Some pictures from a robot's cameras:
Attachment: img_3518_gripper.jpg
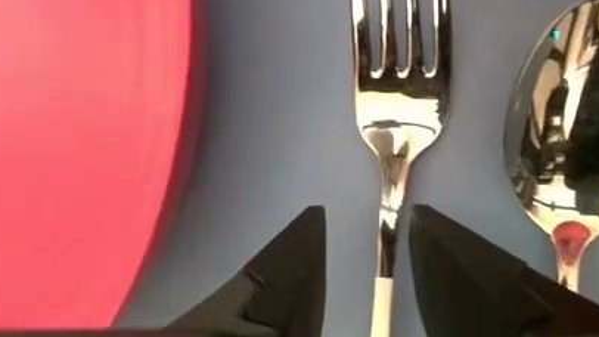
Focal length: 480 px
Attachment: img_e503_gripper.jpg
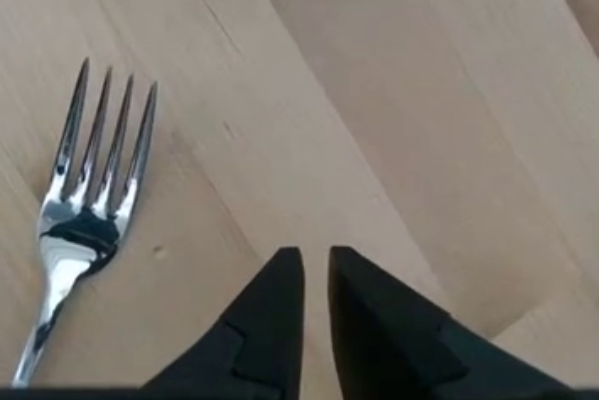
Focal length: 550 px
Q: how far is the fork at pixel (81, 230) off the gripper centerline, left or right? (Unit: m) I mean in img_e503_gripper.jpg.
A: left 0.067
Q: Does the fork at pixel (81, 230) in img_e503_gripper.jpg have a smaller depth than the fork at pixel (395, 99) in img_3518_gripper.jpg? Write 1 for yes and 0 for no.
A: 0
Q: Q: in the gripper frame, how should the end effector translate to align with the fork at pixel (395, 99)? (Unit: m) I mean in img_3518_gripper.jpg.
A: right 0.006, up 0.023
